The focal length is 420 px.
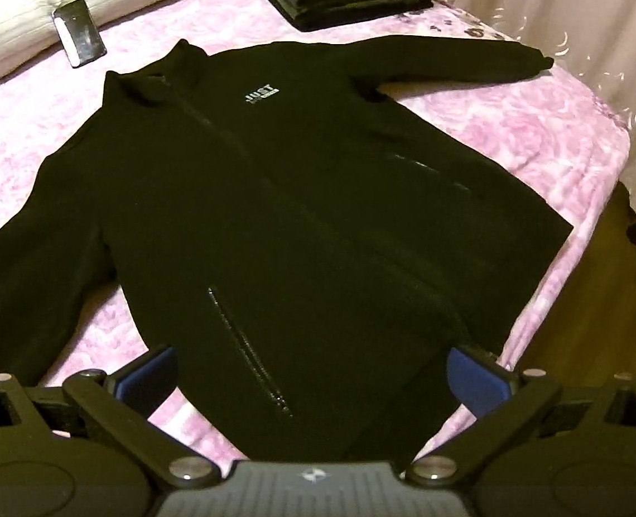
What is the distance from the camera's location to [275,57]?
657 millimetres

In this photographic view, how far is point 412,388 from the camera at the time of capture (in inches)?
14.93

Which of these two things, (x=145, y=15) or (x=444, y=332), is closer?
(x=444, y=332)

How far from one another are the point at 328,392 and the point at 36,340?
0.312m

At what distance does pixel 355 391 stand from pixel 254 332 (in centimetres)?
11.2

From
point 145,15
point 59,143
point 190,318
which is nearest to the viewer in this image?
point 190,318

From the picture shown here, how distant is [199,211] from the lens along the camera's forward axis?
46.5 centimetres

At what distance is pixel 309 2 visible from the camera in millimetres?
701

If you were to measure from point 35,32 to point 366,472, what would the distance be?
901 mm

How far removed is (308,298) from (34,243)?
33.3cm

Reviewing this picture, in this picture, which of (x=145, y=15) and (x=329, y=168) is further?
(x=145, y=15)

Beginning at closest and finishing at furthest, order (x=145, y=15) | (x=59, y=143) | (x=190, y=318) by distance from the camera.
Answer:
(x=190, y=318)
(x=59, y=143)
(x=145, y=15)

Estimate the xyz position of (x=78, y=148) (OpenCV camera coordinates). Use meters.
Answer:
(-0.345, -0.156, 0.512)

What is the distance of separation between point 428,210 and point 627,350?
106.5 cm

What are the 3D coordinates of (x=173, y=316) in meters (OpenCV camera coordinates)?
(-0.146, 0.059, 0.401)

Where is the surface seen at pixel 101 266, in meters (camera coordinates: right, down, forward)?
(-0.235, 0.010, 0.408)

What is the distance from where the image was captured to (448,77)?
2.137ft

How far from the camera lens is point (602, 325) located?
106.7 cm

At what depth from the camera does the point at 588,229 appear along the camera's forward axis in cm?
51.8

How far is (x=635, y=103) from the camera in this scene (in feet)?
3.279

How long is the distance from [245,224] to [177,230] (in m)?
0.077

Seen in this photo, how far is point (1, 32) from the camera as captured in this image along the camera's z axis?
53.2 centimetres

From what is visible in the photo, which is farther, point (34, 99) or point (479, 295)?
point (34, 99)
